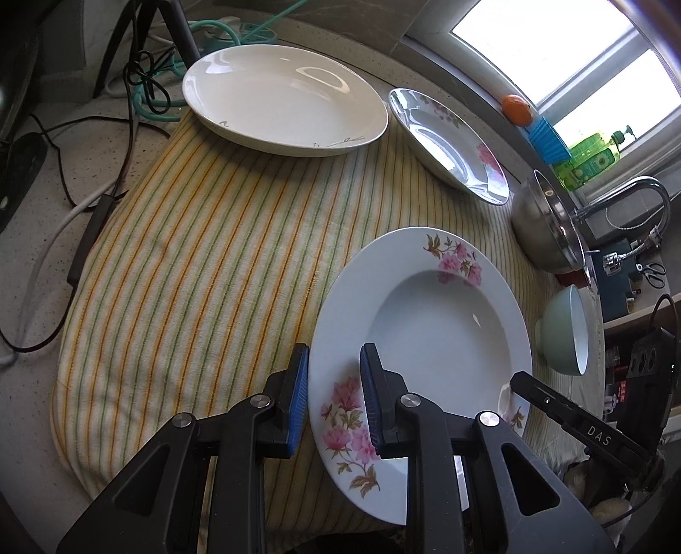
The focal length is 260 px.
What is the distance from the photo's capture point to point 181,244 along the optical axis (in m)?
0.132

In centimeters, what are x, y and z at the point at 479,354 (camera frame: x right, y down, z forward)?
(11.3, 5.6, 17.9)

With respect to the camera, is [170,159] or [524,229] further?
[524,229]

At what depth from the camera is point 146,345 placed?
10.9 centimetres

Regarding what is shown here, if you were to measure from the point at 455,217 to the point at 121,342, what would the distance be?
0.920ft

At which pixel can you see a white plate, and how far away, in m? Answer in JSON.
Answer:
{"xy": [281, 98], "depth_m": 0.194}

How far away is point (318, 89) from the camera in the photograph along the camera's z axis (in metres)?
0.216

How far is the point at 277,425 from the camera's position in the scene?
0.071 m

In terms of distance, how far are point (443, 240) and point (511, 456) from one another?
0.147 meters

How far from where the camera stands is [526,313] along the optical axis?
0.245 metres

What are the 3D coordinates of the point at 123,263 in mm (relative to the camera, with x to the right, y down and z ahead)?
(-122, -11, 114)

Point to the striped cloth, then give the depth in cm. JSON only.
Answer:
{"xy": [204, 256], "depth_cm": 13.6}

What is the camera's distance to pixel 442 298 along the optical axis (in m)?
0.172

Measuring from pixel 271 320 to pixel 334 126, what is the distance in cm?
17.7

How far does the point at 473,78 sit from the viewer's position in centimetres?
37.8

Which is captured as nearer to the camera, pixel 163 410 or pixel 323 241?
pixel 163 410

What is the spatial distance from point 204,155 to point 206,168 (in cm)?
1.2

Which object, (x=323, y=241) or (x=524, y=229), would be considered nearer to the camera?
(x=323, y=241)

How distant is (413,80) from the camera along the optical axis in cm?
34.5
